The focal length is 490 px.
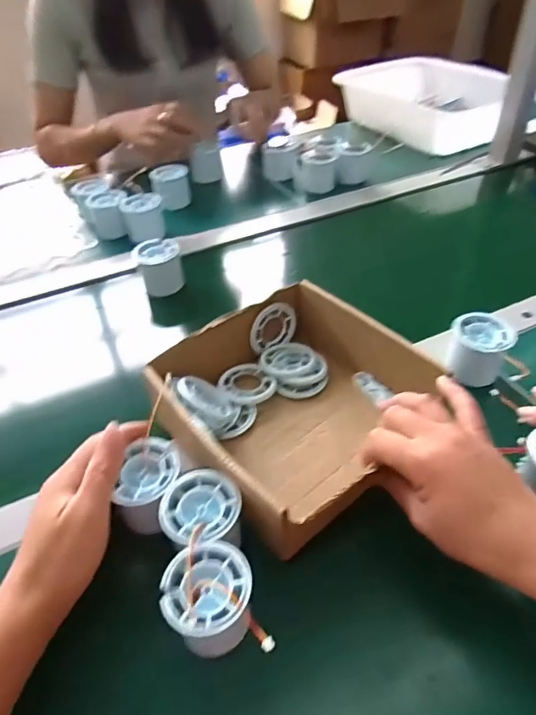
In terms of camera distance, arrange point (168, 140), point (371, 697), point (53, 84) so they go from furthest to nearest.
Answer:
point (53, 84) > point (168, 140) > point (371, 697)

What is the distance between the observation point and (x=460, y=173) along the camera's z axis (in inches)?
33.89

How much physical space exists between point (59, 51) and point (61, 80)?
1.76 inches

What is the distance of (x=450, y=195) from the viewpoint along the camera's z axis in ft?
3.193

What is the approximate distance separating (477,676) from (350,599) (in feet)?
0.346

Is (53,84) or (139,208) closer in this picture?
(139,208)

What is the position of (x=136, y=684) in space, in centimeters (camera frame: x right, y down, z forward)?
(-9.2, 22.7, 34.3)

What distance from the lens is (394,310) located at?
1155 millimetres

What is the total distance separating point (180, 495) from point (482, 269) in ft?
2.861

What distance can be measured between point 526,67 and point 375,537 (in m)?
0.771

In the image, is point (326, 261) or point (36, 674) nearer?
point (36, 674)

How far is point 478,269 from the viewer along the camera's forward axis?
1.016m

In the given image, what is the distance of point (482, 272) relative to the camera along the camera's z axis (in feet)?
3.327

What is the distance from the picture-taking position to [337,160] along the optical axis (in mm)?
789

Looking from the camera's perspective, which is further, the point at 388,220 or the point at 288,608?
the point at 388,220

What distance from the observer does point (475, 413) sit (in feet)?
1.188

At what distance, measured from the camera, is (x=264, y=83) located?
1.032 m

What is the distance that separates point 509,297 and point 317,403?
70.3 centimetres

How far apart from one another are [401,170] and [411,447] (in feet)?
2.400

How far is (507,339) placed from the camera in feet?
1.531

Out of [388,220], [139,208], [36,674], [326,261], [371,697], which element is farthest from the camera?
[326,261]

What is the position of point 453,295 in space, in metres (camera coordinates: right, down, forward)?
(0.403, -0.135, 1.069)

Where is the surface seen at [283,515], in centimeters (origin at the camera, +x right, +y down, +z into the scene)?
(1.0, 10.3, 32.2)
